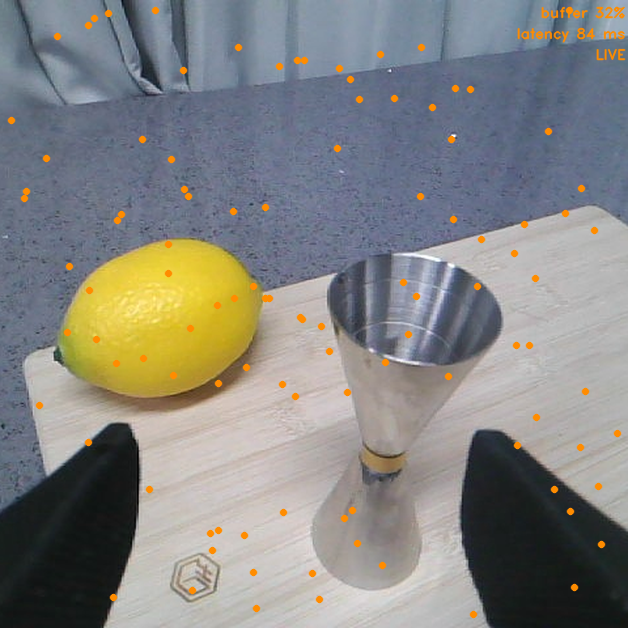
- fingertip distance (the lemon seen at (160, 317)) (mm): 155
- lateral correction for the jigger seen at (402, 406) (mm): right by 27
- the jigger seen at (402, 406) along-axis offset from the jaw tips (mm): 54
